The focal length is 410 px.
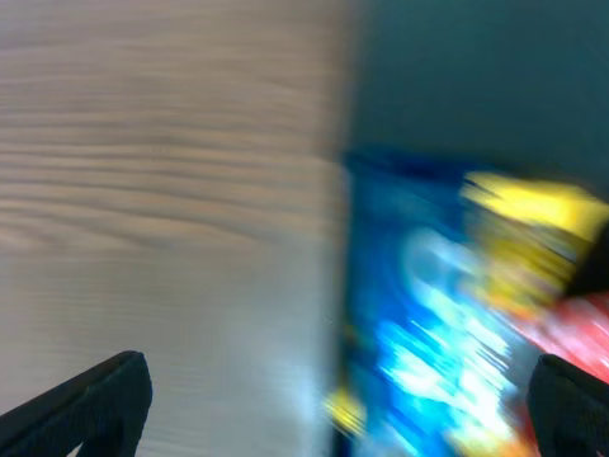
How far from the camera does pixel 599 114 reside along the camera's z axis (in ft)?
0.694

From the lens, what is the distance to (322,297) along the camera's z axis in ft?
0.822

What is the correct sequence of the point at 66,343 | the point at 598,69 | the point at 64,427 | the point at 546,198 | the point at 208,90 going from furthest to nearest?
the point at 66,343
the point at 208,90
the point at 598,69
the point at 546,198
the point at 64,427

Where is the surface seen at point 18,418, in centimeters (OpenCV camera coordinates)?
(-4.5, 3.0, 6.7)

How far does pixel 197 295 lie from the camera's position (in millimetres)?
270

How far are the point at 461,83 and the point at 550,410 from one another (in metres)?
0.194

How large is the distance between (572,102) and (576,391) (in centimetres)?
20.0

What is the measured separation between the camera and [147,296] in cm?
27.8

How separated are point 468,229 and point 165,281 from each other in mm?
191

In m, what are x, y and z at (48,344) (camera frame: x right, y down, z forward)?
(-0.177, 0.081, 0.297)

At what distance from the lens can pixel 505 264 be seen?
18.7cm

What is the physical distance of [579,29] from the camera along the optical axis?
0.692 feet

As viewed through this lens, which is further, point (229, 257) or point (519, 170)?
point (229, 257)

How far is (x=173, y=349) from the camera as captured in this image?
0.275 metres

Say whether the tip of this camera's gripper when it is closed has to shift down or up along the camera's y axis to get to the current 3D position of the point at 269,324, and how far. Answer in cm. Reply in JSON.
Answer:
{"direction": "down", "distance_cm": 2.6}

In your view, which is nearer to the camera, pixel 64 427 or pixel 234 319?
pixel 64 427

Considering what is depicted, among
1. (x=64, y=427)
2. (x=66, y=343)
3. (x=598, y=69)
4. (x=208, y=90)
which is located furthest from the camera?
(x=66, y=343)

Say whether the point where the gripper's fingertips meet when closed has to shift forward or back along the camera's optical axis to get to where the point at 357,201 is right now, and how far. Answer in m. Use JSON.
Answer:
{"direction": "forward", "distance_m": 0.149}

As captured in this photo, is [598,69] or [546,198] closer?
[546,198]

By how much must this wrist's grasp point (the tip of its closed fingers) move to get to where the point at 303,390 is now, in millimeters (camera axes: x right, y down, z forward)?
(-6, 66, 160)

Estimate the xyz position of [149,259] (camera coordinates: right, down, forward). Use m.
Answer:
(-0.101, 0.020, 0.277)

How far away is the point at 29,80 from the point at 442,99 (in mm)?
276

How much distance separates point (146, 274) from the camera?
0.278 m

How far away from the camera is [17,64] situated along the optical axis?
0.974ft

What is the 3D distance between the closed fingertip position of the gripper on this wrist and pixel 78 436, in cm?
5.0

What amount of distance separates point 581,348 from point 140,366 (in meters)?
0.180

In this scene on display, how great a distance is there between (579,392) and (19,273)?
33.9 cm
